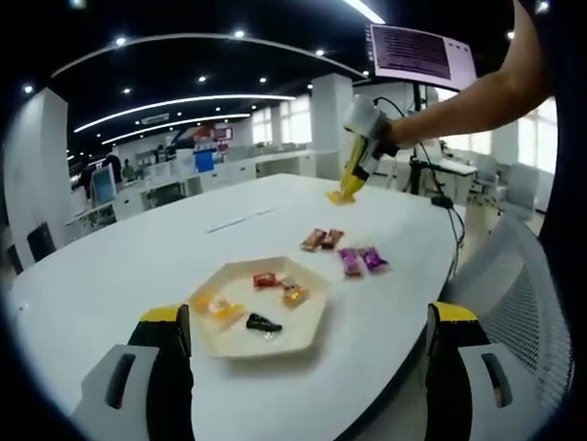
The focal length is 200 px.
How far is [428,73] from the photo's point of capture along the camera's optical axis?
584 mm

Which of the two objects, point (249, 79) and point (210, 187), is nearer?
point (210, 187)

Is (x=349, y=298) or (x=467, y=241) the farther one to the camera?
(x=467, y=241)

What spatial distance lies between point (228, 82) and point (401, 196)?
511.9 centimetres

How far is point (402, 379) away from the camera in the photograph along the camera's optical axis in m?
0.153

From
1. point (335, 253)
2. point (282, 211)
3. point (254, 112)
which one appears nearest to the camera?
point (335, 253)

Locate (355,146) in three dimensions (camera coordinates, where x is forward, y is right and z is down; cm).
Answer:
(38.0, 12.7, -15.2)

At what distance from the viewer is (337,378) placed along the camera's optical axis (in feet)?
0.558

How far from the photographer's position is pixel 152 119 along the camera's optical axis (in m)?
4.263

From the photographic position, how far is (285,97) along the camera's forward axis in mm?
5403

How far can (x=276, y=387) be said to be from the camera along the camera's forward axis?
0.545 ft

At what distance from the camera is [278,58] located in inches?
127.54

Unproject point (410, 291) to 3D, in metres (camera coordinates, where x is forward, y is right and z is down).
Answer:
(0.279, 0.192, 0.118)

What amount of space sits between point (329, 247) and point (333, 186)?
594 millimetres

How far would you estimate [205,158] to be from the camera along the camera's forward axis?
235.5 cm

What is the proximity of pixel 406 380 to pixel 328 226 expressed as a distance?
0.436 metres

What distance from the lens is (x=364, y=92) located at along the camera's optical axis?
14.594ft

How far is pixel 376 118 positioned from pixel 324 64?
4747 millimetres

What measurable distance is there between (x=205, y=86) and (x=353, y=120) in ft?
17.282

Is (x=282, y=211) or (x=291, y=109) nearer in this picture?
(x=282, y=211)

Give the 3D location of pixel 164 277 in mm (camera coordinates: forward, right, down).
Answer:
(368, -288, 124)

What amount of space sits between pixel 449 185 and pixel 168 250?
151.84 inches

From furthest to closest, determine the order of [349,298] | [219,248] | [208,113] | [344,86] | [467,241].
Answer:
1. [208,113]
2. [344,86]
3. [467,241]
4. [219,248]
5. [349,298]
